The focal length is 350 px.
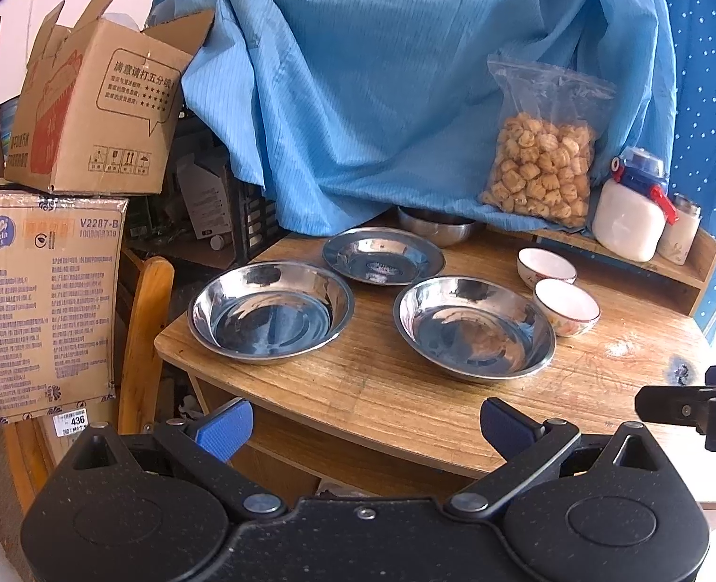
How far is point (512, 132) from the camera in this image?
0.439m

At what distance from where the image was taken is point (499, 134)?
18.50 inches

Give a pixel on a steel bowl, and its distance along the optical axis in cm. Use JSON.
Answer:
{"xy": [436, 225], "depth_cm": 49.6}

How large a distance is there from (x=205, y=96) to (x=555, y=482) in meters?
0.466

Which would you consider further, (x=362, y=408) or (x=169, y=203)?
(x=169, y=203)

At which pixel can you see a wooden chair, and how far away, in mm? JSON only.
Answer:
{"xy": [145, 340], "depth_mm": 449}

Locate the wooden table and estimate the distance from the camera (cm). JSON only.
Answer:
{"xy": [410, 397], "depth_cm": 31.8}

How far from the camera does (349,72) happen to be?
458 mm

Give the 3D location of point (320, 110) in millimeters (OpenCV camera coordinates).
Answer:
(-57, -272, 482)

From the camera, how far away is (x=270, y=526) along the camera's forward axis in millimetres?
50

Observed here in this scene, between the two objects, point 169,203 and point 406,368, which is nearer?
point 406,368

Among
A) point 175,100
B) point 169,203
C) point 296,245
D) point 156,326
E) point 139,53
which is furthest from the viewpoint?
point 169,203

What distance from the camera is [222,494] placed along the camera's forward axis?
0.192 feet

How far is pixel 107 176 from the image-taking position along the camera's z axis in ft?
1.098

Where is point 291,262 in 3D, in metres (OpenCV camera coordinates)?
(-0.082, -0.036, 0.433)

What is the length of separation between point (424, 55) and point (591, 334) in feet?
1.429

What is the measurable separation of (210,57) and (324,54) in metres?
0.165

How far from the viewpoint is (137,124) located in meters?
0.341

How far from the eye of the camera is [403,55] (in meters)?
0.413

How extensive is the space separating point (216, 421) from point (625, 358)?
0.457m
